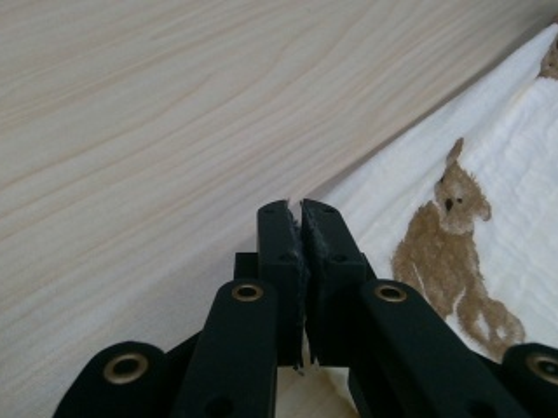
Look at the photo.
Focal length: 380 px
In this photo, of the spot at pixel (x=431, y=180) and the spot at pixel (x=105, y=229), the one closer to the camera is the spot at pixel (x=105, y=229).
When the spot at pixel (x=309, y=309) and the spot at pixel (x=253, y=128) are compared by distance to the camera, the closer is the spot at pixel (x=309, y=309).
The spot at pixel (x=339, y=206) appears at a camera distance of 172mm.
